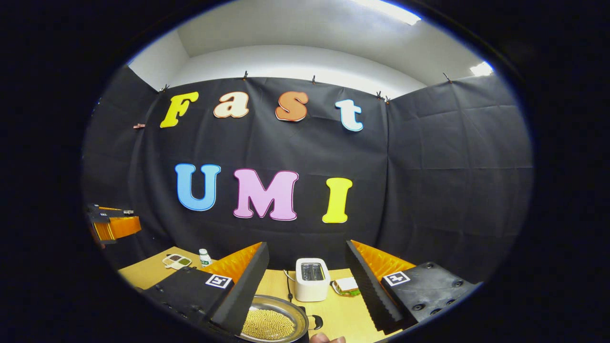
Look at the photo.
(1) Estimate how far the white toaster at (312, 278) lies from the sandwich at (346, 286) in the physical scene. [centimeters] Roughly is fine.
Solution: 19 cm
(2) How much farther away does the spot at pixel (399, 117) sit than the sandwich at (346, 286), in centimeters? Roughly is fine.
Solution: 51 cm
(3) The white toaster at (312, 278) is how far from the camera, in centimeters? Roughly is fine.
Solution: 44 cm
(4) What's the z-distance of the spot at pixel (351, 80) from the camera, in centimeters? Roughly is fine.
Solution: 121 cm
